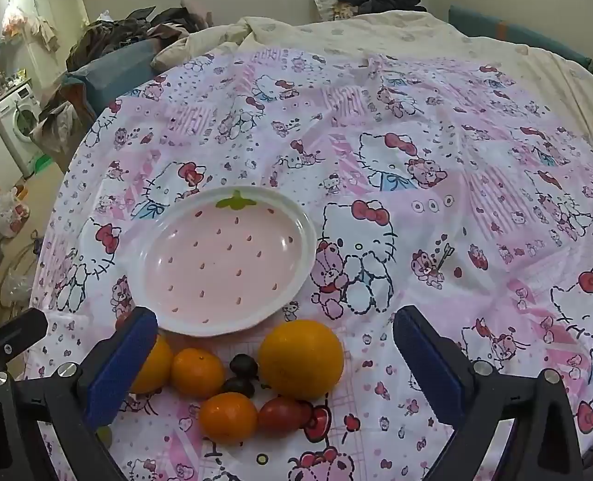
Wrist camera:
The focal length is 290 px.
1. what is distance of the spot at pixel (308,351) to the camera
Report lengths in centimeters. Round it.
Maybe 18 centimeters.
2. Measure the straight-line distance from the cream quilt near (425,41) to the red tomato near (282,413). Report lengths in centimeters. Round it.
122 centimeters or so.
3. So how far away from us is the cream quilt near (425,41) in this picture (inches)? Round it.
The depth is 32 inches.
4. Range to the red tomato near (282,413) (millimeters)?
The red tomato near (282,413) sits about 173 millimeters away.
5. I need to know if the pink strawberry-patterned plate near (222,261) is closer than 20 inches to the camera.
Yes
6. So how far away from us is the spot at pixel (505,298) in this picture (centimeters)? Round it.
Its depth is about 23 centimeters.
